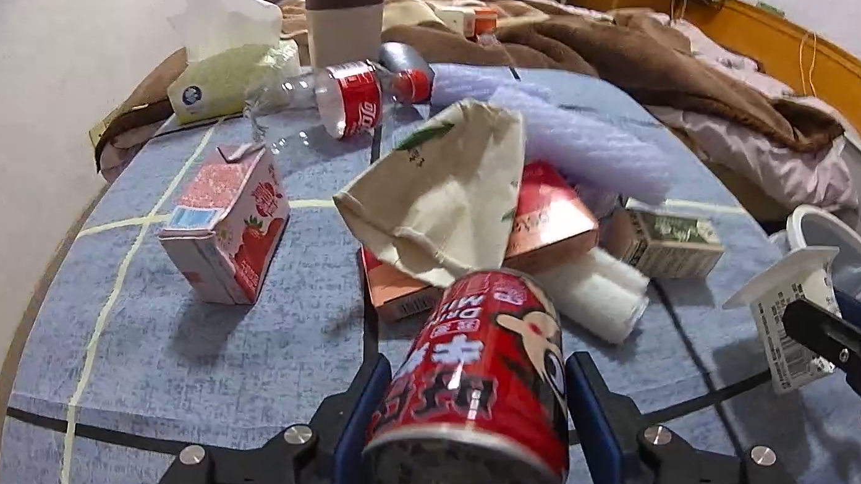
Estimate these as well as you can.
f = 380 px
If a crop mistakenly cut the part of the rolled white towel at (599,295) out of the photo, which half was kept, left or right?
left

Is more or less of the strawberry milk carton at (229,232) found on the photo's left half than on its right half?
more

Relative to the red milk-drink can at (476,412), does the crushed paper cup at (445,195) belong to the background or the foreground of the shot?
the background

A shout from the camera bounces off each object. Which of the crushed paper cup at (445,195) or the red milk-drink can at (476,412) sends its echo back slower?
the crushed paper cup

